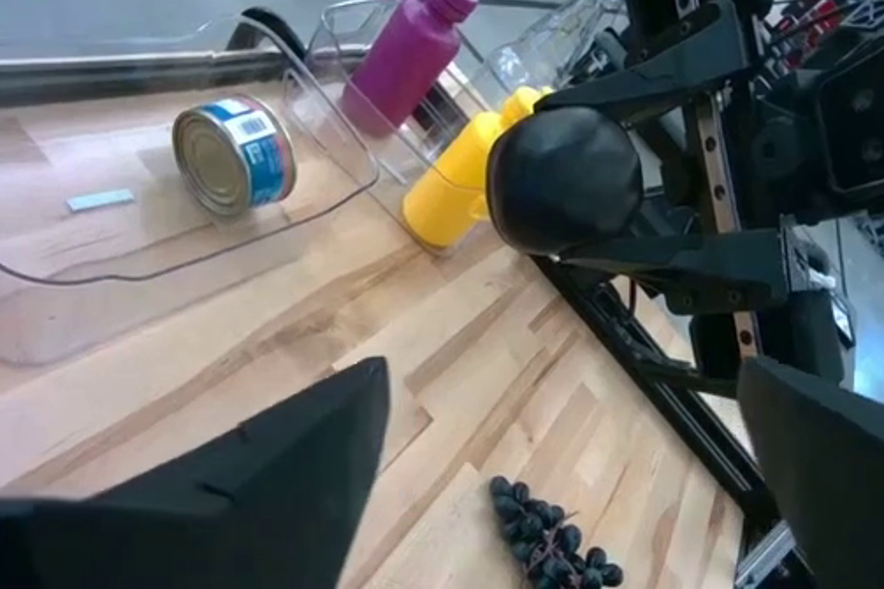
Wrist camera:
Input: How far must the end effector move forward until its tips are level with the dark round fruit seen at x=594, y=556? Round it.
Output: 25 centimetres.
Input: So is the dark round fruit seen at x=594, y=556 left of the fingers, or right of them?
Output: Right.
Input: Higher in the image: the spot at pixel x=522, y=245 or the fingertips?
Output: The spot at pixel x=522, y=245.
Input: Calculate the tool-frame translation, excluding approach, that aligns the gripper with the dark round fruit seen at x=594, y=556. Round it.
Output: Right by 5 centimetres, down by 31 centimetres.
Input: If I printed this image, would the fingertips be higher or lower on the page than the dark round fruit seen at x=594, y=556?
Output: Higher.
